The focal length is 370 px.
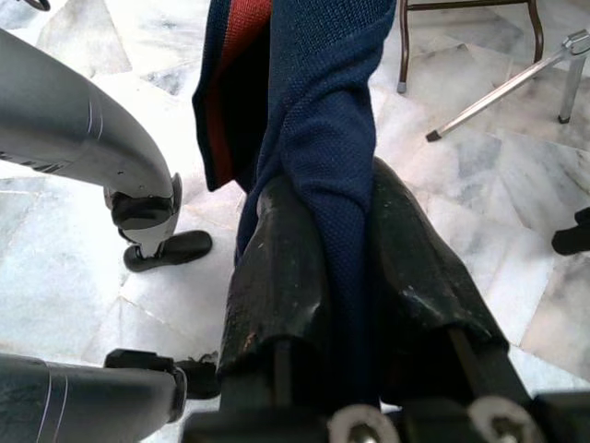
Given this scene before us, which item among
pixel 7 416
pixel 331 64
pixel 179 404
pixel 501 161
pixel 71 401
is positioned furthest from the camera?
pixel 501 161

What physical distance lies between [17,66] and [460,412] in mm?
319

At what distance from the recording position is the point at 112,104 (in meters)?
0.336

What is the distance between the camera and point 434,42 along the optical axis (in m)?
1.173

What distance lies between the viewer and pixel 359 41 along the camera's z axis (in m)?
0.069

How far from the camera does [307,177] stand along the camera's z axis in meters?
0.067

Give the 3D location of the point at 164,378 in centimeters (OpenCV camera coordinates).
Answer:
(-15.0, 18.3, 41.7)

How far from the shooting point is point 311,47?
0.228 feet

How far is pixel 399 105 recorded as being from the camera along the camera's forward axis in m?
1.064

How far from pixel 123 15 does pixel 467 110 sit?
1.052m

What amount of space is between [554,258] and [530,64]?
0.641 meters

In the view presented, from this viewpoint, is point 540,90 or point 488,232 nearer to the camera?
point 488,232

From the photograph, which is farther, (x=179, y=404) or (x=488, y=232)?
(x=488, y=232)

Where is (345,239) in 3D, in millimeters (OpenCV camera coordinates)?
(8, 4, 62)

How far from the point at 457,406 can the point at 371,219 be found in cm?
3.5

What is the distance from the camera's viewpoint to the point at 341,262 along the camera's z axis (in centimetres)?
6.1

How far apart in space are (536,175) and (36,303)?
1.268 m

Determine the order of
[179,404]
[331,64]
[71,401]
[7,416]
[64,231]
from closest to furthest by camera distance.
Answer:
1. [331,64]
2. [7,416]
3. [71,401]
4. [179,404]
5. [64,231]

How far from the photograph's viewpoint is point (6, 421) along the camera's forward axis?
0.232 meters

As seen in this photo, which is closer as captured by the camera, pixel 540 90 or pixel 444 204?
pixel 444 204

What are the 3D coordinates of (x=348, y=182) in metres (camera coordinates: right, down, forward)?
(0.009, -0.006, 0.065)

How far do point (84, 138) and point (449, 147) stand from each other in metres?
0.942

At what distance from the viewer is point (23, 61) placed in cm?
25.8
